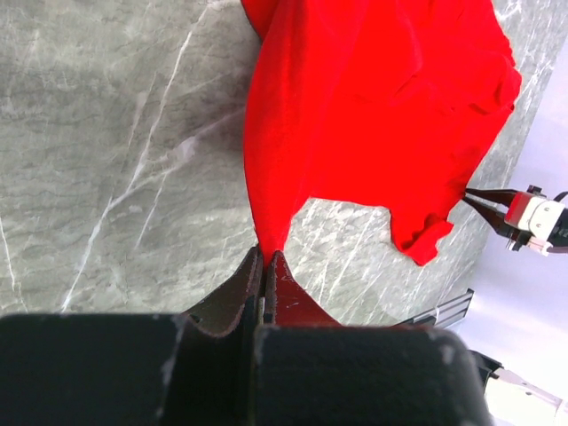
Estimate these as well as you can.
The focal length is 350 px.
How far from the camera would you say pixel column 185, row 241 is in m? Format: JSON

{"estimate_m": 0.274}

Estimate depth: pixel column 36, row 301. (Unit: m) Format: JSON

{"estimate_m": 0.220}

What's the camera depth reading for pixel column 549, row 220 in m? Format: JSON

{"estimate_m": 0.391}

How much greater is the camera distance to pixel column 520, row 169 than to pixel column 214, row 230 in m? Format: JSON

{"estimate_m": 0.420}

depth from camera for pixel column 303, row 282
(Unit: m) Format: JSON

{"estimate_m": 0.389}

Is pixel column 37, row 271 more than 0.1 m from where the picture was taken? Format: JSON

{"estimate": true}

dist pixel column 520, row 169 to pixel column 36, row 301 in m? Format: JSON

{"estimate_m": 0.824}

